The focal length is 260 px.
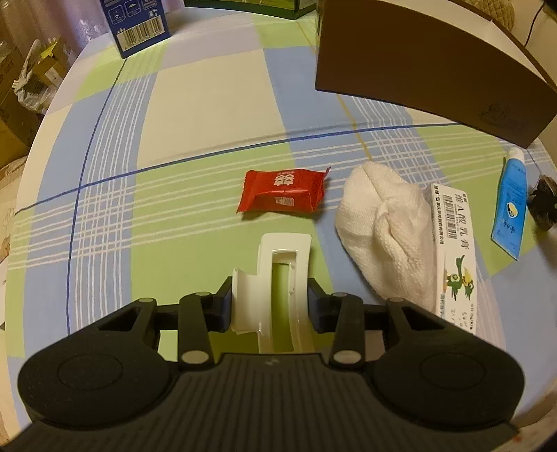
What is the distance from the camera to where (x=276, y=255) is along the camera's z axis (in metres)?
0.15

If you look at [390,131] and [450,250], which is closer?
[450,250]

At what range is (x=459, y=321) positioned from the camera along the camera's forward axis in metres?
0.13

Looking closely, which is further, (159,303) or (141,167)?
(141,167)

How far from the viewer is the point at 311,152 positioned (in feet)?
0.73

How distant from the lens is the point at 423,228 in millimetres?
133

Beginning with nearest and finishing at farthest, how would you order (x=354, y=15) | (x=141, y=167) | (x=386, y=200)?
(x=386, y=200) < (x=354, y=15) < (x=141, y=167)

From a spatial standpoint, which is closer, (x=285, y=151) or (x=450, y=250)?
(x=450, y=250)

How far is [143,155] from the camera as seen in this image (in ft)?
0.74

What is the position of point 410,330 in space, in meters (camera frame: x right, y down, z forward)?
(0.044, 0.034, 0.068)

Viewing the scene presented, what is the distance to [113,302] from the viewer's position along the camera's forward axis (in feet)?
0.55

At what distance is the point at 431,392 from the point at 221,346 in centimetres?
14.2

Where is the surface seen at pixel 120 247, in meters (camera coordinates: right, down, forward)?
(-0.125, 0.022, 0.188)

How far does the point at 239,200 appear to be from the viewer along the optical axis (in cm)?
20.4

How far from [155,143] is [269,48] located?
8.06 inches

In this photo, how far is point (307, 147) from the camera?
225mm

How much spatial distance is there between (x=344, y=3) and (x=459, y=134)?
19.9 centimetres

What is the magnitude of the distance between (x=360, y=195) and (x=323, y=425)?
13.5cm

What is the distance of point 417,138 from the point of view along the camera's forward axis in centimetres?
23.2

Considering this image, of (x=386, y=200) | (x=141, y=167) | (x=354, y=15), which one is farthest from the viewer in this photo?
(x=141, y=167)

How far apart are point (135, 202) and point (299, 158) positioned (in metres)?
0.15

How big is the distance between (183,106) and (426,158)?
10.22 inches

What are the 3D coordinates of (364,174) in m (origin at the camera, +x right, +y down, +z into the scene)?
(0.060, -0.031, 0.162)
